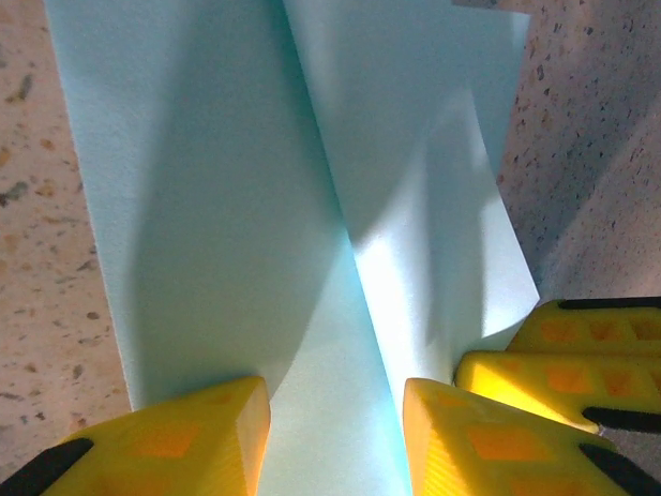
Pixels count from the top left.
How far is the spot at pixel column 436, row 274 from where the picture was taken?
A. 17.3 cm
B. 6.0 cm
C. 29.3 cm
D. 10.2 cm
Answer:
D
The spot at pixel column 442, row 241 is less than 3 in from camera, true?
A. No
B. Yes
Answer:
A
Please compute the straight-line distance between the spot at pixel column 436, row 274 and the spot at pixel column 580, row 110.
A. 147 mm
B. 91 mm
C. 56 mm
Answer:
B
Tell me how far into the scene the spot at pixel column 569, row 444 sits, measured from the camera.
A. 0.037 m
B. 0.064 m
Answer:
B
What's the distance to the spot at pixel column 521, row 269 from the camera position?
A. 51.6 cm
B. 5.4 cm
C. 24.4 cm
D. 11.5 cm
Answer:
D
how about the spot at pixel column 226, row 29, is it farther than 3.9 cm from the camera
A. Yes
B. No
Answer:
A
